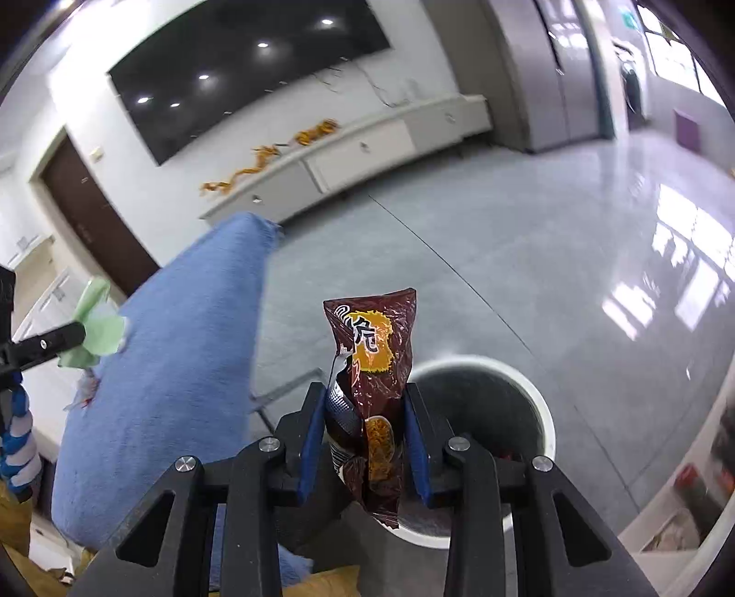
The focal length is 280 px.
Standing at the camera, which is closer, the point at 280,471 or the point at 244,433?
the point at 280,471

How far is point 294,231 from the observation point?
154.0cm

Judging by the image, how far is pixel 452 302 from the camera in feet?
2.565

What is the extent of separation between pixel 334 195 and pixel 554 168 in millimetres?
1317

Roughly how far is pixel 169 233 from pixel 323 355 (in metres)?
1.490

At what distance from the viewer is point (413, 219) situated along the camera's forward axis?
1.156 metres

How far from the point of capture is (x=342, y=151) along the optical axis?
4.238 feet

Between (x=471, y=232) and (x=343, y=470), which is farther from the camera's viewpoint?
(x=471, y=232)

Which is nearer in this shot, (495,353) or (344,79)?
(495,353)

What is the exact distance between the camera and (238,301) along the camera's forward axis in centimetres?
31.4

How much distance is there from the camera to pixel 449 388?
0.392m

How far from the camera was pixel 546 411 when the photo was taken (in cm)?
27.1

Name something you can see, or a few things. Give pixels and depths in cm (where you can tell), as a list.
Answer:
- white waste bin (483,441)
- blue cushion (175,368): 24.0 cm
- brown snack wrapper (375,368): 10.1 cm

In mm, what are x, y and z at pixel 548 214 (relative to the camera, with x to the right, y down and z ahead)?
(723, -414, 869)

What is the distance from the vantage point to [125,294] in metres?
2.094

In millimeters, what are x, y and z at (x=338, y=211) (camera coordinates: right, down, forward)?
(-139, -608, 1499)

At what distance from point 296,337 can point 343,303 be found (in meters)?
0.840

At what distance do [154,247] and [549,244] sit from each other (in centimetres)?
219.0
